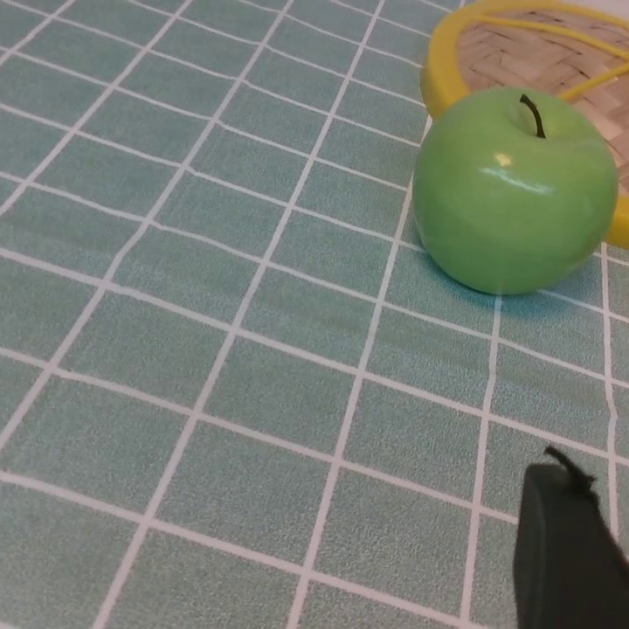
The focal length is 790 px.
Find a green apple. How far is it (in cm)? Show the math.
Position in the image: (516, 177)
Opposite edges: (412, 190), (618, 190)
Size in the image = 618 - 412 = 206 px
Physical size: about 7.7 cm
Depth = focal length * physical size / size in the image = 790 * 7.7 / 206 = 29.5 cm
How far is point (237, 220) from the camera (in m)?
0.322
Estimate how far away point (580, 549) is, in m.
0.087
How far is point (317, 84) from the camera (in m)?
0.407
